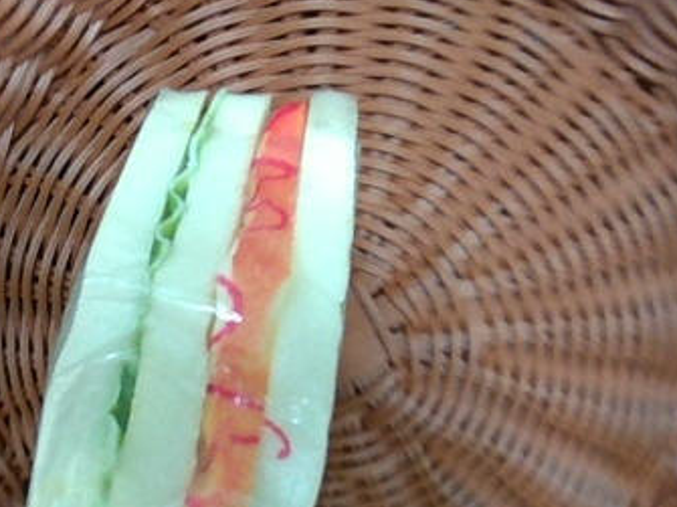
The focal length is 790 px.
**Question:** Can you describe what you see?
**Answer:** I see a wrapped sandwich with pale bread, a green leafy layer and an orange-red filling, in a brown wicker basket.

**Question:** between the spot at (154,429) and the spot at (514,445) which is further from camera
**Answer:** The spot at (514,445)

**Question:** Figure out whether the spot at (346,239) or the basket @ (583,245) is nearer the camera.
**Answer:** The spot at (346,239)

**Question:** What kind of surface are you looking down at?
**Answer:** A brown woven wicker basket

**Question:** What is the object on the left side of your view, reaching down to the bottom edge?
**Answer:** It looks like a sandwich in clear plastic wrapping.

